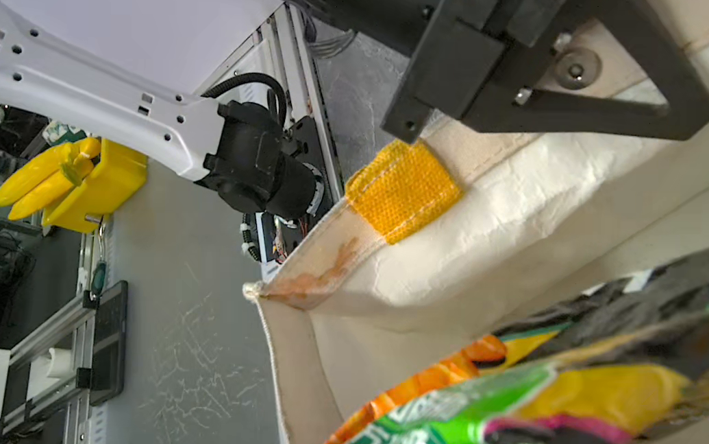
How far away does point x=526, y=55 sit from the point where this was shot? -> 15.0 centimeters
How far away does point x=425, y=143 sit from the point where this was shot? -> 19.0 centimeters
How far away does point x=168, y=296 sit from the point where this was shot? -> 65.4 centimeters
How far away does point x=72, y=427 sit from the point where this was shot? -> 71.2 centimeters
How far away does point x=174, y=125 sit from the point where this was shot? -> 38.0 centimeters
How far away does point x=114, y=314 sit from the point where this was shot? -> 71.5 centimeters
